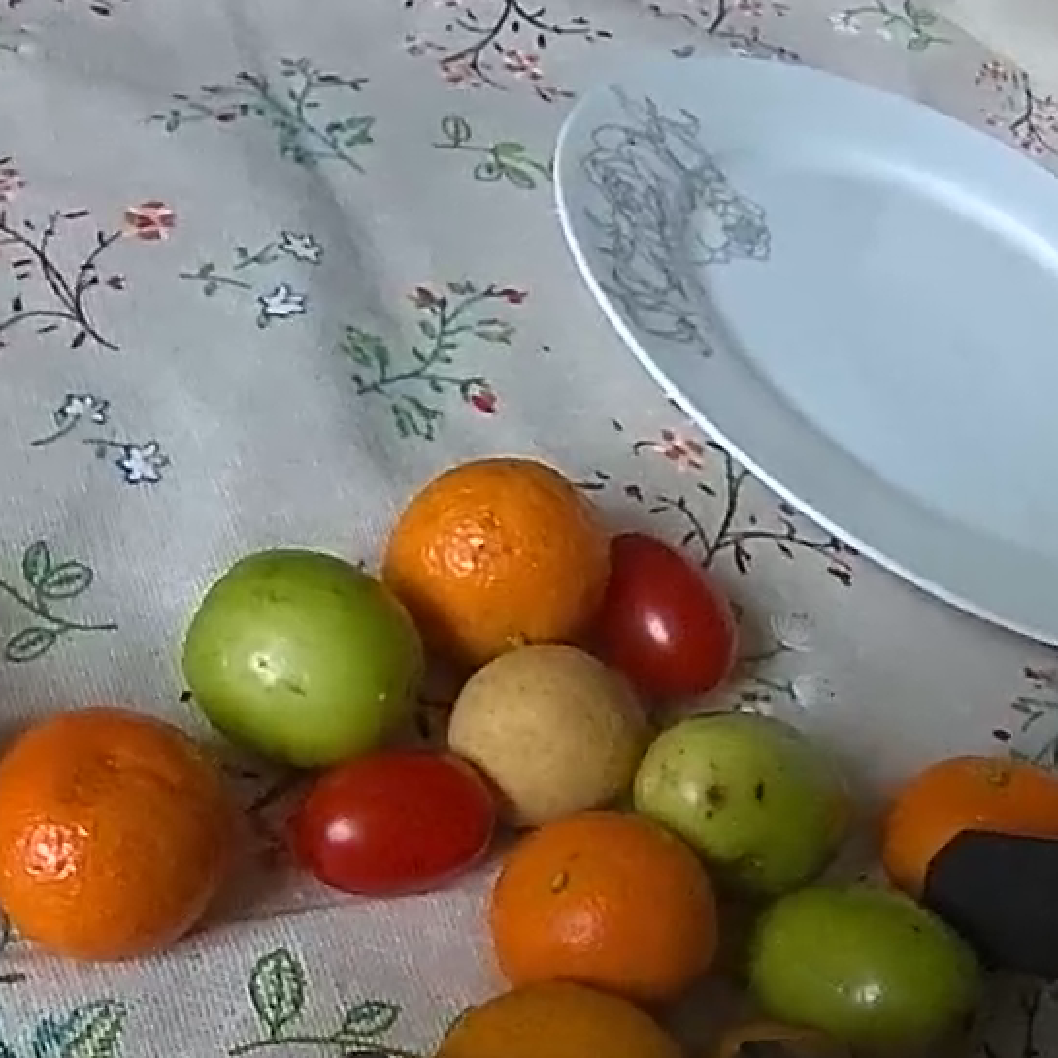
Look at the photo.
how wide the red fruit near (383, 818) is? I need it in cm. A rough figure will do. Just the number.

2

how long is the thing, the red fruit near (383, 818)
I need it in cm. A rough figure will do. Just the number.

3

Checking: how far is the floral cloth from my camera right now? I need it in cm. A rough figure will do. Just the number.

25

